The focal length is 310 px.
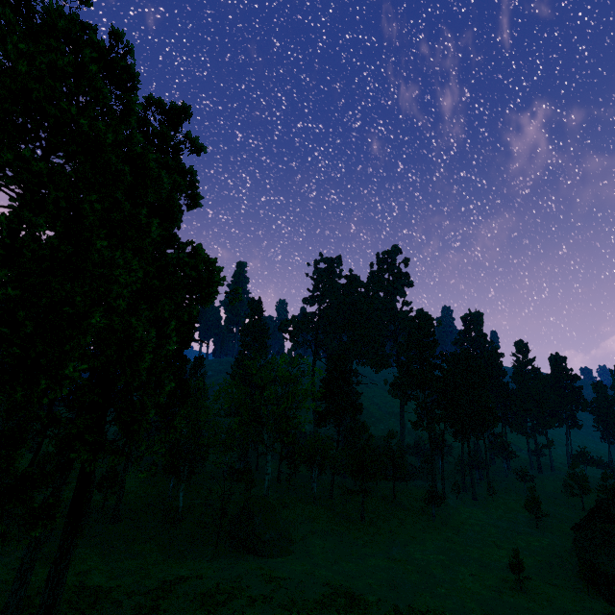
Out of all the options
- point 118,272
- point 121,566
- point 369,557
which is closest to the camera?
point 118,272

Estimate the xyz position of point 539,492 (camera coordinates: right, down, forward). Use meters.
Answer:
(50.52, 40.27, 66.94)

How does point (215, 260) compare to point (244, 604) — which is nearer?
point (215, 260)

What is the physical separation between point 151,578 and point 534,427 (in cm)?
8726

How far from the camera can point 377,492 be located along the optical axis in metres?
56.3

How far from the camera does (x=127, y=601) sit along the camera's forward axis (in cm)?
2530

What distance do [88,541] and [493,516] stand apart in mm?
62521

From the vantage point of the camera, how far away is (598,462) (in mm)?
76125

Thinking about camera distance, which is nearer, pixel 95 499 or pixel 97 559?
pixel 97 559

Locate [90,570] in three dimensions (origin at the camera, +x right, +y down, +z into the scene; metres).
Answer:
(-20.36, 24.69, 28.89)

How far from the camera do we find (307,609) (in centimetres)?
2555

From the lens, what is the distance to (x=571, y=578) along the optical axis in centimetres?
3581

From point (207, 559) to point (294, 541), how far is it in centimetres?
1102

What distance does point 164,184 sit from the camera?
12.6 metres

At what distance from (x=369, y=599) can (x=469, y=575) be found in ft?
47.1

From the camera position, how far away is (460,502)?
196 feet

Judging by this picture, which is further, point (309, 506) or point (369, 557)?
point (309, 506)

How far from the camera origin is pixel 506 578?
34469mm

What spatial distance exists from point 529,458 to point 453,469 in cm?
1971

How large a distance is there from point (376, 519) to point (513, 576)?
18.0 metres

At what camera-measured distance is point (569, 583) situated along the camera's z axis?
113 feet

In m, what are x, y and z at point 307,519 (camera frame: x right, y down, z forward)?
(-0.07, 30.19, 43.81)

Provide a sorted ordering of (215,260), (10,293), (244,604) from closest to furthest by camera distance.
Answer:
1. (10,293)
2. (215,260)
3. (244,604)
